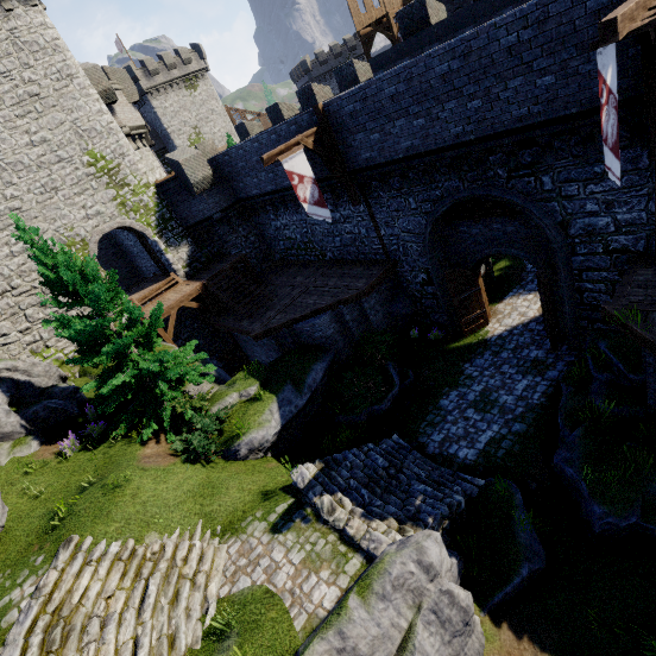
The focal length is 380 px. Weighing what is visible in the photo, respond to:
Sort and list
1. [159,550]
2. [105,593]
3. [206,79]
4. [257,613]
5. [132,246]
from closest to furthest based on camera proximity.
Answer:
[257,613] → [105,593] → [159,550] → [132,246] → [206,79]

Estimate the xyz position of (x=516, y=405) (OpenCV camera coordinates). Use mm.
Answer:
(6413, 2627, 12842)

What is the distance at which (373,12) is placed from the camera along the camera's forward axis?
30375mm

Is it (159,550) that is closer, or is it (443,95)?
(159,550)

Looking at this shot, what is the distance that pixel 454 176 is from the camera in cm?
1264

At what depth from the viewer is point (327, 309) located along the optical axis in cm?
1657

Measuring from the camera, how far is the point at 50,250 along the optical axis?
11829 millimetres

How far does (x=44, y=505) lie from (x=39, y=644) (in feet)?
13.4

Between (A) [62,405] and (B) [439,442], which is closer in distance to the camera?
(B) [439,442]

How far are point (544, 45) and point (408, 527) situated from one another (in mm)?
11761

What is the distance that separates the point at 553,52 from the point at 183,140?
5296 cm

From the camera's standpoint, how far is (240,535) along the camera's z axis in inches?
406

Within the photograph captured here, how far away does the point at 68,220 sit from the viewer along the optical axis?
713 inches

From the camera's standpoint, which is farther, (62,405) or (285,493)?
(62,405)

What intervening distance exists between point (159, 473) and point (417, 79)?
14043 millimetres

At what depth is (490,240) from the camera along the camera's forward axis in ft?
47.9

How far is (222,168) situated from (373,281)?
11.3 meters

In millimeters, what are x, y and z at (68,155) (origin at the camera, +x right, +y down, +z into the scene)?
(-12052, -8067, 17766)

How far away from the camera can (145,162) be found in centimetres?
2460

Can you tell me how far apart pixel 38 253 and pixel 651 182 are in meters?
17.0

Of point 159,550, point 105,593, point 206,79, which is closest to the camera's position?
point 105,593

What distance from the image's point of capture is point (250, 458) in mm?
13154

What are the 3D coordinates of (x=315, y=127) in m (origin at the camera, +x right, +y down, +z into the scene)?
(-0.45, -7.47, 13.99)
